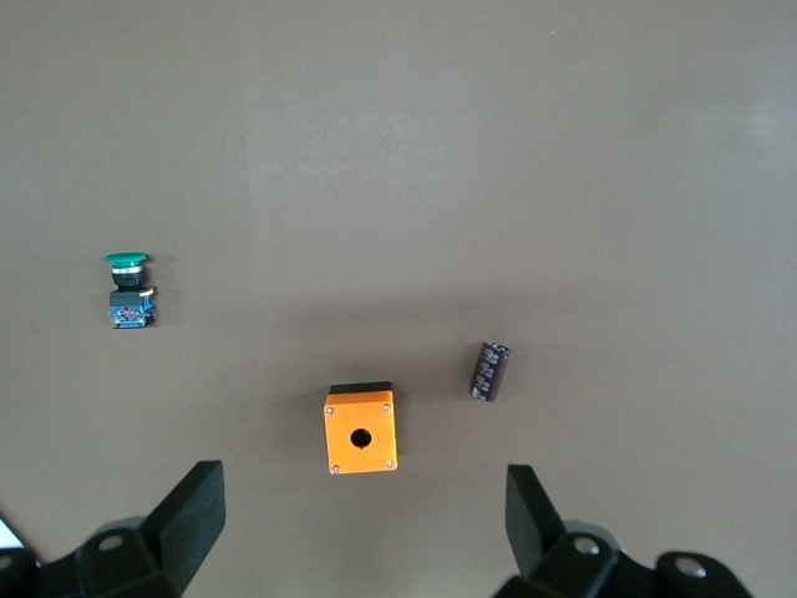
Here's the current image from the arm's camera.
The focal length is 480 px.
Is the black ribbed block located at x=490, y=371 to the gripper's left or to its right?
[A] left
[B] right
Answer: B
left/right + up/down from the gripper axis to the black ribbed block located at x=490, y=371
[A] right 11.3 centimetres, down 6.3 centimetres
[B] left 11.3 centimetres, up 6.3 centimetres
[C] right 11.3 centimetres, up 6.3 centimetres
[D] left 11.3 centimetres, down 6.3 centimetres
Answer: A
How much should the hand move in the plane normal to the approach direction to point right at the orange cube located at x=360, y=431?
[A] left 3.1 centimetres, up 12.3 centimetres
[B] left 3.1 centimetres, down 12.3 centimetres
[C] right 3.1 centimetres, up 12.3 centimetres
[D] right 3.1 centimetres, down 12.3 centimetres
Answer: B
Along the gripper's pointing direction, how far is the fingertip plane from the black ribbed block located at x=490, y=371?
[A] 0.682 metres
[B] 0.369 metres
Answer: B
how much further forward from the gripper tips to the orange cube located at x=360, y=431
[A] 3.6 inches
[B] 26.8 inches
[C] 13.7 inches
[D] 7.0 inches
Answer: C
